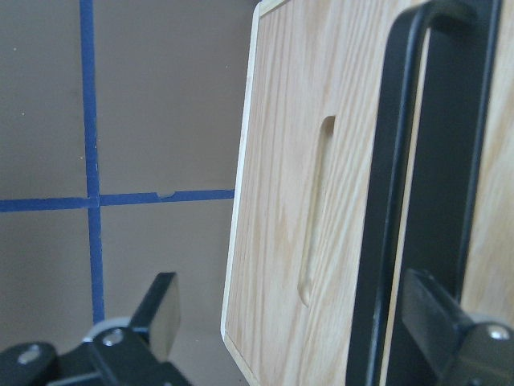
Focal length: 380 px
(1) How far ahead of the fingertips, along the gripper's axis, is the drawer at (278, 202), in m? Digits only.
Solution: 0.14
